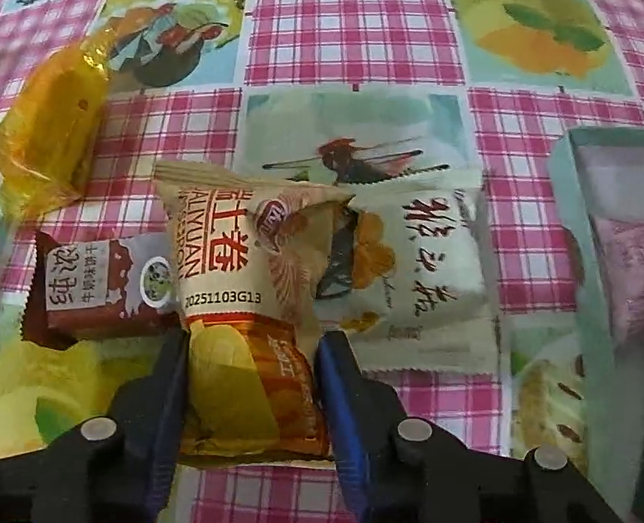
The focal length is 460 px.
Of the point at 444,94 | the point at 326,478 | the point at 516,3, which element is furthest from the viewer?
the point at 516,3

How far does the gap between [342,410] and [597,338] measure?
0.126m

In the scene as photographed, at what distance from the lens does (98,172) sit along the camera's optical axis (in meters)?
0.222

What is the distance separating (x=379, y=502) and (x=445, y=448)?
0.61 inches

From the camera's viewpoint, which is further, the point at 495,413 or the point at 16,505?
the point at 495,413

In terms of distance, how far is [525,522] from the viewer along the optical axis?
0.066 metres

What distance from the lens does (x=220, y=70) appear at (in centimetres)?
24.0

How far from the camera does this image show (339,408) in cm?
9.5

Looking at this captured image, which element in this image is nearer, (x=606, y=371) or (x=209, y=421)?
(x=209, y=421)

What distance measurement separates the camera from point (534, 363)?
178 millimetres

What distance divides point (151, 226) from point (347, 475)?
0.163 metres

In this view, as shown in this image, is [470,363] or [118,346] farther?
[118,346]

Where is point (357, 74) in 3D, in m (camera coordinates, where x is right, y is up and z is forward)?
(0.021, 0.099, 0.234)

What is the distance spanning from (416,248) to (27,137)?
0.599 feet

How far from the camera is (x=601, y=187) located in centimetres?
20.2

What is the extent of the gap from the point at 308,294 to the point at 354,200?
70 mm

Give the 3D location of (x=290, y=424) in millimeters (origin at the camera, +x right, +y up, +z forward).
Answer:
(-7, -39, 106)

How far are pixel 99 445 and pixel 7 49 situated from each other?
0.346m

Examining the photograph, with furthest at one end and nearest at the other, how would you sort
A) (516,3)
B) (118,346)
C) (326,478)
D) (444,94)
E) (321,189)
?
(516,3), (444,94), (118,346), (326,478), (321,189)

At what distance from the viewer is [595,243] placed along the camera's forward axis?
17.2cm

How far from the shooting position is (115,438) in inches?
2.85

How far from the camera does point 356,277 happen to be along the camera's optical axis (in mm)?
176

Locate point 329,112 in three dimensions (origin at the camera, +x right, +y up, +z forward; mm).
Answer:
(5, 76, 227)
